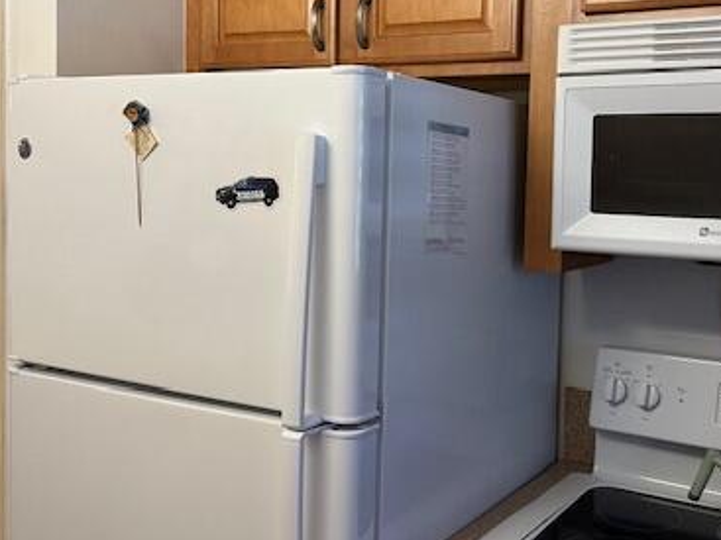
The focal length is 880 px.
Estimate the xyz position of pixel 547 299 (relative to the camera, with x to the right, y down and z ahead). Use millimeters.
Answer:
(400, 63, 1859)

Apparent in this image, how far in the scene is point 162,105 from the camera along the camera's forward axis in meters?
1.40

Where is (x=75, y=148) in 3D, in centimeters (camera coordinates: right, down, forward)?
(-47, -20, 152)

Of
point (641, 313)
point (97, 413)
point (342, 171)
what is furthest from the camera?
point (641, 313)

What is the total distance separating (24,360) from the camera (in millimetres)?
1656

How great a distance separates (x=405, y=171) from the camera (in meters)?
1.35

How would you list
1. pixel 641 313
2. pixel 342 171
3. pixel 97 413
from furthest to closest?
pixel 641 313 → pixel 97 413 → pixel 342 171

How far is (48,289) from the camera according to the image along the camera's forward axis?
1598 mm

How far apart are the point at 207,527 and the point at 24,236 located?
61 centimetres

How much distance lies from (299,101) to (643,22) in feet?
1.96

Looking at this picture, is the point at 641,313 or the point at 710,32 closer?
the point at 710,32

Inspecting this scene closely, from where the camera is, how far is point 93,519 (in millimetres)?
1574

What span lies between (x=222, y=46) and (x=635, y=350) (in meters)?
1.11

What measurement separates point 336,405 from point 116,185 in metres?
0.52

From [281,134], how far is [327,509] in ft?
1.81

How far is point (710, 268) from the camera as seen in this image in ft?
5.78

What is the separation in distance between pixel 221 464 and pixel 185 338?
201 mm

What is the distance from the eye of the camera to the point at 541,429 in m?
1.89

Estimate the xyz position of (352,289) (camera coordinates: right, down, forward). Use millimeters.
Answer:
(-10, 27, 1269)

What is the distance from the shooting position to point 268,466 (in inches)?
52.9

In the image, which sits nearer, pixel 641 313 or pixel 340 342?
pixel 340 342

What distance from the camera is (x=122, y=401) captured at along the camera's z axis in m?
1.51

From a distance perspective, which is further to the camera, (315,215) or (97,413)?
(97,413)
